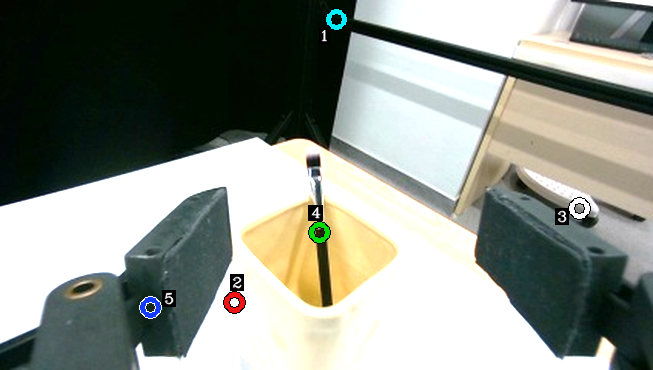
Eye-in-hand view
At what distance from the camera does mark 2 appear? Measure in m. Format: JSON {"value_m": 0.202}
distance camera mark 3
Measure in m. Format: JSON {"value_m": 1.496}
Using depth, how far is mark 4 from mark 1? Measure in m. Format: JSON {"value_m": 1.197}
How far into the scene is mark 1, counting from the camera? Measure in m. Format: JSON {"value_m": 1.230}
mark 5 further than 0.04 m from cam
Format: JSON {"value": true}
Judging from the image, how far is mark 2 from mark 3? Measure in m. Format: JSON {"value_m": 1.764}
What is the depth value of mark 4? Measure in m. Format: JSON {"value_m": 0.219}
